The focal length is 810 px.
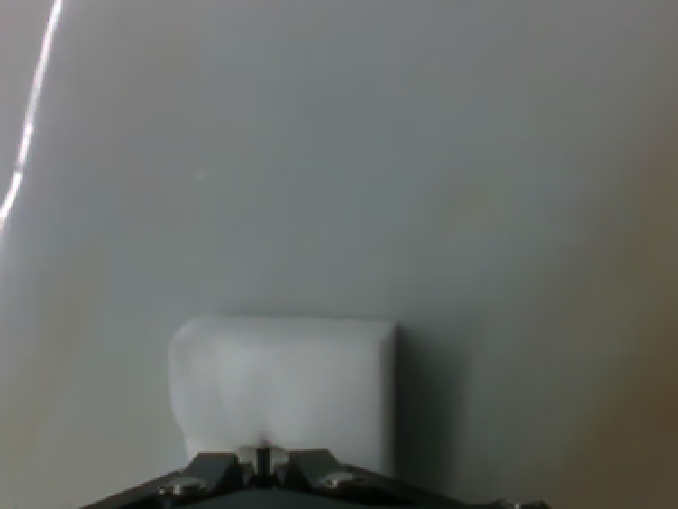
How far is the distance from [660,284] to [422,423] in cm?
8.1

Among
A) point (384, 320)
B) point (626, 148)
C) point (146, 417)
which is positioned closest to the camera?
point (626, 148)

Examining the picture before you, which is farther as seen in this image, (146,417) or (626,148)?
(146,417)

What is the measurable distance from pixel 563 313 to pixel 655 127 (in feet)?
0.192

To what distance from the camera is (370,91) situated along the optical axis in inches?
9.91

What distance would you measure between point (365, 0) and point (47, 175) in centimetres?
12.4

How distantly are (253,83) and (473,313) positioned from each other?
100 millimetres

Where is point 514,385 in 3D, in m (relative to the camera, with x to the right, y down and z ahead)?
(0.053, 0.039, 0.252)

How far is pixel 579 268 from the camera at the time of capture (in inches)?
9.62

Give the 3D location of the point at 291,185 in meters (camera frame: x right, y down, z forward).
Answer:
(-0.015, -0.022, 0.260)

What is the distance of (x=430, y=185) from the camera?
0.823 ft

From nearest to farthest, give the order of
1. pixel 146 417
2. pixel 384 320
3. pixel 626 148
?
pixel 626 148 → pixel 384 320 → pixel 146 417

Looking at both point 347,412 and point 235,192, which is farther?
point 235,192

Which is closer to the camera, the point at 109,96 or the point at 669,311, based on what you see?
the point at 669,311

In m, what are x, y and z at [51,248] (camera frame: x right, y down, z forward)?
(-0.102, -0.002, 0.281)

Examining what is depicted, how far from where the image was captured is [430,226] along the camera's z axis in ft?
0.827

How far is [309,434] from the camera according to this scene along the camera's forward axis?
240 millimetres

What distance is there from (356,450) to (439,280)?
57mm

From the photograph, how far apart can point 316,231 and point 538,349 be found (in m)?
0.076

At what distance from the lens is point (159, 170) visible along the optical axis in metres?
0.270

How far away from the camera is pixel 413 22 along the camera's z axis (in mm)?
247

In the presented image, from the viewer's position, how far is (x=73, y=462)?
0.946ft

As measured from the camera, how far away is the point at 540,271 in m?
0.247
